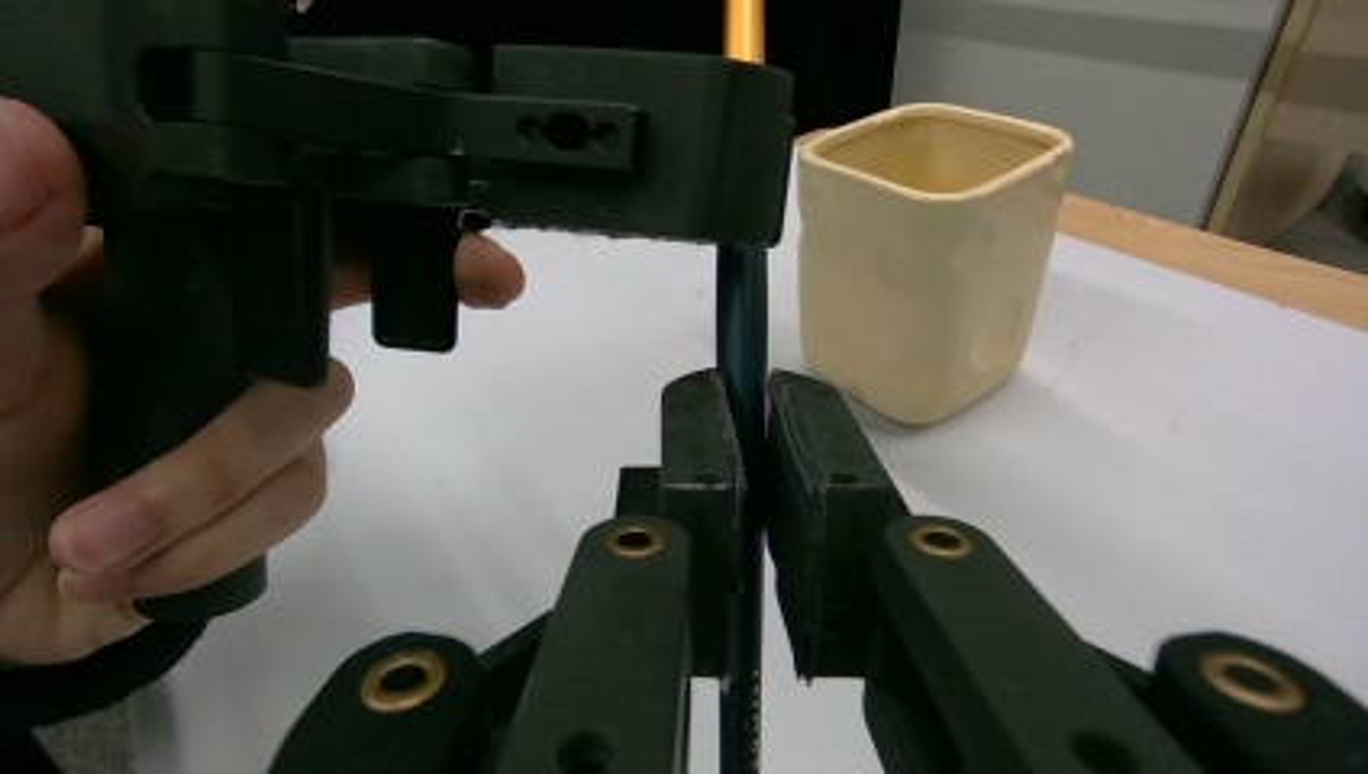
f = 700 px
**Question:** 20 cm of clearance, enough for the cup at 885,246?
**Answer:** Yes.

